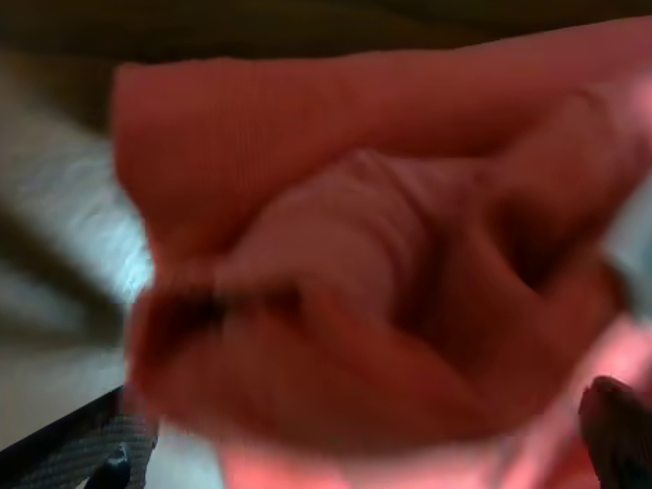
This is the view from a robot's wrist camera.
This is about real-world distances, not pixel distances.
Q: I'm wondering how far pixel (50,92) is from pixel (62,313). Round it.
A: 4 centimetres.
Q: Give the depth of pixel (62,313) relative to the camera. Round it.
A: 9 centimetres.
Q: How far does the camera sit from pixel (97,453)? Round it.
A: 8 centimetres.
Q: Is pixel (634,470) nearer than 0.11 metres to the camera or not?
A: Yes.
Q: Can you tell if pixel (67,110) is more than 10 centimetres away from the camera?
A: No.
